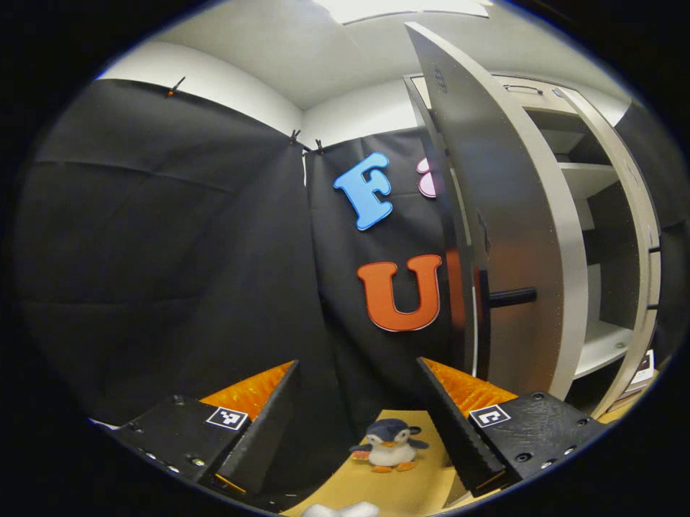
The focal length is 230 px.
### In this image, which is closer: pixel [389, 174] or pixel [307, 393]? Tell me briefly.
Pixel [307, 393], by the look of it.

### If you stretched a string from pixel [314, 253] straight to pixel [227, 192], how long would it be? Report lengths in cm. Answer in a sentence.
They're about 48.1 centimeters apart.

### Give me the direct distance from pixel [307, 393] to pixel [389, 174]. Report lengths in cm. Tell me briefly.
roughly 109.9 centimeters

### Checking: how far is pixel [227, 192] from my camera right now? Report lengths in cm. Answer in a sentence.
I'd say 66.5 centimeters.

### distance from pixel [453, 195] to pixel [264, 208]? Report lengths in cm. Tell me briefly.
Just about 68.2 centimeters.

### depth from camera for pixel [190, 172]
Report lengths in cm. Tell me briefly.
53.4 centimeters from the camera.

### depth check: pixel [453, 195] beyond pixel [314, 253]? (yes/no)
No.

